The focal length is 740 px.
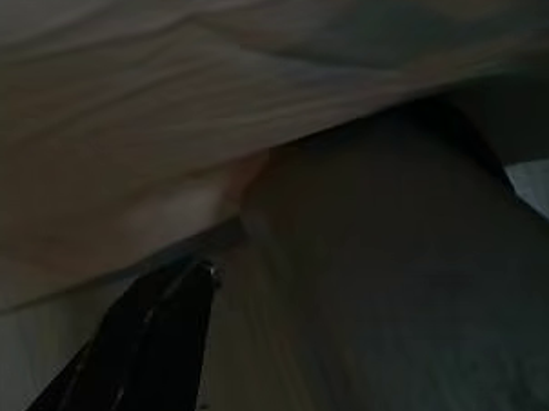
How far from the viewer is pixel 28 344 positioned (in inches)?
21.91

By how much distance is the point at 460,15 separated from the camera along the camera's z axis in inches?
6.07

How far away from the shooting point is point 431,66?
0.170 m

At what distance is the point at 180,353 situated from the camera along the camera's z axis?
9.9 centimetres

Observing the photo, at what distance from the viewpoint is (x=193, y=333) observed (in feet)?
0.343

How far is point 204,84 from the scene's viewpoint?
0.169 metres

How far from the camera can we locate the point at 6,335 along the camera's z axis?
559 mm
